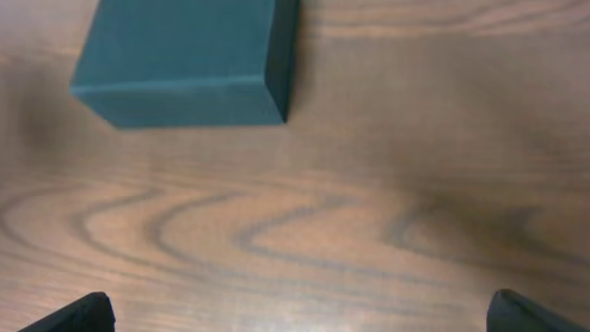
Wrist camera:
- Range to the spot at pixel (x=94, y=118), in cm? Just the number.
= 46.6
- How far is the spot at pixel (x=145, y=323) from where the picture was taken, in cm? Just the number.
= 35.4
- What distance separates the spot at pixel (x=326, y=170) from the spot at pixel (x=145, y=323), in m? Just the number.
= 0.223
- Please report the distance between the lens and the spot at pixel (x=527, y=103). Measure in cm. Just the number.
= 35.6
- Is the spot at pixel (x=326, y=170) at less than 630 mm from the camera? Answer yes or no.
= yes
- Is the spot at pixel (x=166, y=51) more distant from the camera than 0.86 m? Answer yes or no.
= no
